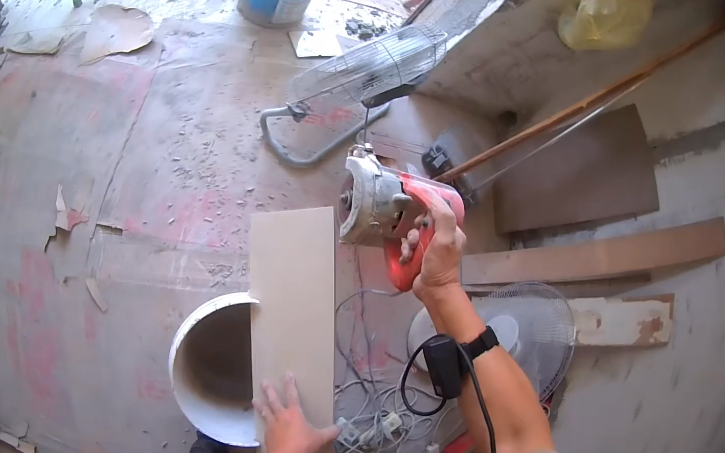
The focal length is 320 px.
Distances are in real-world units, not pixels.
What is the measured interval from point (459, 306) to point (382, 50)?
2.603 feet

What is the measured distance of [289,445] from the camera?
1.237 feet

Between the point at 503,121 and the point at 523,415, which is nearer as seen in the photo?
the point at 523,415

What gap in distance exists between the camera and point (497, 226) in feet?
4.267

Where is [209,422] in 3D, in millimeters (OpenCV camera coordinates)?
(-277, 385, 470)

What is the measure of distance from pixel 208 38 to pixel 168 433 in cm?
126.8

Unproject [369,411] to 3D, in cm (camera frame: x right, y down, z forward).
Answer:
(4.7, 61.6, 92.6)

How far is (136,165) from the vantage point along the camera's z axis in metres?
0.710

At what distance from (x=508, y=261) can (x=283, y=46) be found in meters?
1.102

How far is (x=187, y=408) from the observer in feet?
1.542

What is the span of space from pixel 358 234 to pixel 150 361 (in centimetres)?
70.7

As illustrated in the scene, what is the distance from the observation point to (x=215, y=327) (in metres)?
0.688

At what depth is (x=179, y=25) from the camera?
80.4 cm

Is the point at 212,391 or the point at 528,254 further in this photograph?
the point at 528,254

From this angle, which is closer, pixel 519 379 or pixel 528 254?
pixel 519 379

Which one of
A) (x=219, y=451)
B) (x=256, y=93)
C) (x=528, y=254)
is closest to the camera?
(x=219, y=451)

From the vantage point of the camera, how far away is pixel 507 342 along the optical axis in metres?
0.714

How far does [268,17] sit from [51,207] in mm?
931

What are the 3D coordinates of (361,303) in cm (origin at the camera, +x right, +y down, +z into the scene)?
(0.0, 24.1, 97.7)

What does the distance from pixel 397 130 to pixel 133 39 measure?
1.013 meters

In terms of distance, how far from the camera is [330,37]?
1.051 metres

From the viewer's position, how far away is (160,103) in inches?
29.75

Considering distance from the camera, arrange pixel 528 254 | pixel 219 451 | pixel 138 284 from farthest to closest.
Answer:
pixel 528 254 > pixel 138 284 > pixel 219 451
